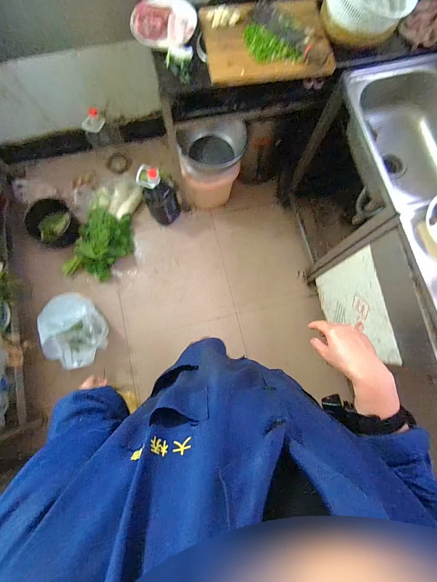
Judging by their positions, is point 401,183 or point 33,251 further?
point 33,251

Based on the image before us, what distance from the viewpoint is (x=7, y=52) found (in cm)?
120.2

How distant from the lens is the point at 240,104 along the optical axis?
111.1cm

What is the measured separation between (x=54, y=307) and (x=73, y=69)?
1.258 metres

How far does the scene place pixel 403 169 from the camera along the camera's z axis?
100.1 centimetres

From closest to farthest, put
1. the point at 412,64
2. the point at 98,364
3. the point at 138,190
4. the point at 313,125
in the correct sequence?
the point at 412,64
the point at 313,125
the point at 98,364
the point at 138,190

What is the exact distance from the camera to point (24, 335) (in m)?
1.300

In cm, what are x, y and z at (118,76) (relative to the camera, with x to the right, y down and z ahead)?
(-56.1, -120.3, 146.5)

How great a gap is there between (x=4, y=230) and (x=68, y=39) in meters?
0.996

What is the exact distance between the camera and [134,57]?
1415mm

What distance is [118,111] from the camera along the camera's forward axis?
1.570 metres

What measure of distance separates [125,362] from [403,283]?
1.291 m

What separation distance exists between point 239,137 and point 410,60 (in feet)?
2.162

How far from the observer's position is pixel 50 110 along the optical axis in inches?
56.88

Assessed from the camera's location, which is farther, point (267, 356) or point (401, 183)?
point (267, 356)

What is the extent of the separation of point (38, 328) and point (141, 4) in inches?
51.05

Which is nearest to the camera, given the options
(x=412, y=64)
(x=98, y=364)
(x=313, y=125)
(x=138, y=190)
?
(x=412, y=64)

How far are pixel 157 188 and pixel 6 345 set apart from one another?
101.3 centimetres

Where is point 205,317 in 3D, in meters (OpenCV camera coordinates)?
(-0.076, 0.149, 1.497)

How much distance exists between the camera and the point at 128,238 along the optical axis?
4.854 ft

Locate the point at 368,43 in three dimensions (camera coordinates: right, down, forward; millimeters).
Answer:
(464, -768, 811)

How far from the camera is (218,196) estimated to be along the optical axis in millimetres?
1503
